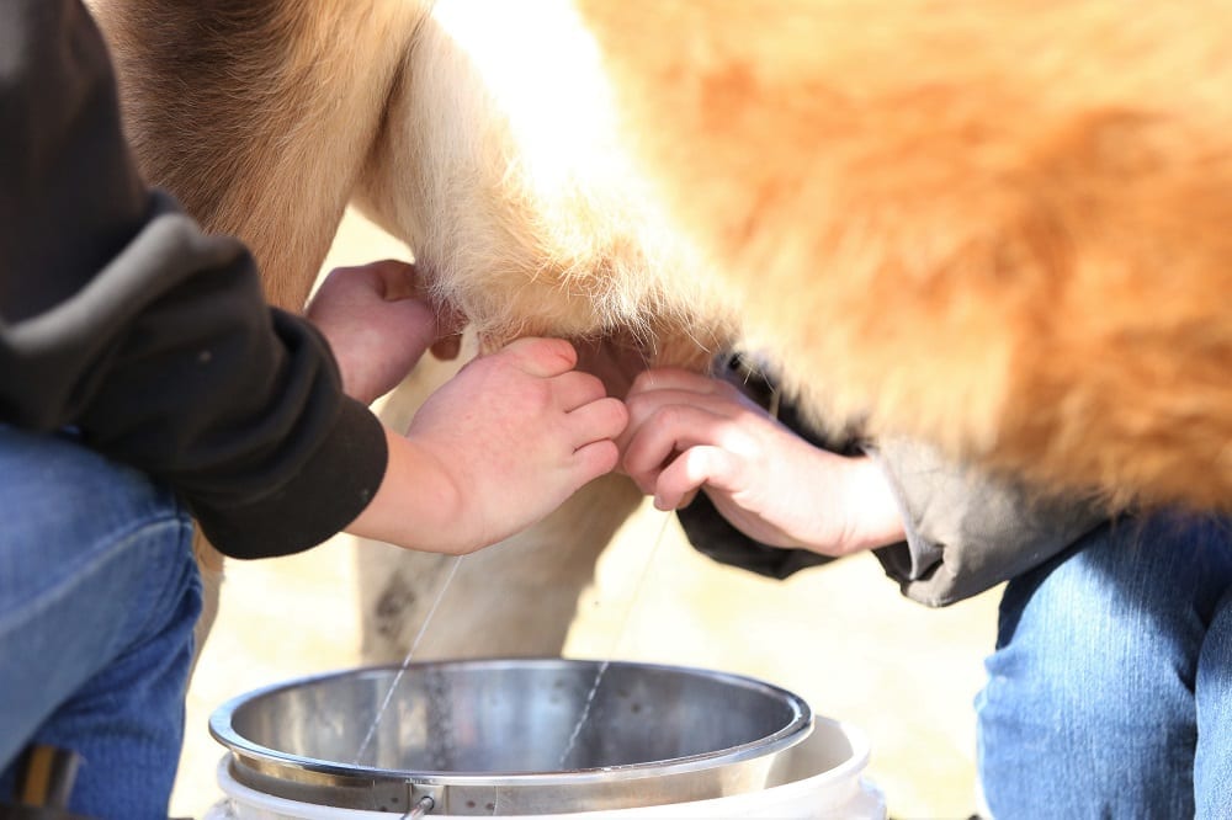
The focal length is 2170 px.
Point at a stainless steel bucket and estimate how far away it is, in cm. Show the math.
Location: (510, 738)
Endpoints: (219, 738), (811, 728)
Apparent span = sqrt((811 - 219)**2 + (738 - 728)**2) = 592 px
True span ~ 27.0 cm
Distance from the camera = focal length * true span / apparent span = 2170 * 27.0 / 592 = 99.0 cm
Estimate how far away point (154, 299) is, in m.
0.714
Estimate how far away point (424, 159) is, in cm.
88.9
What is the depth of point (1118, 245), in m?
0.688
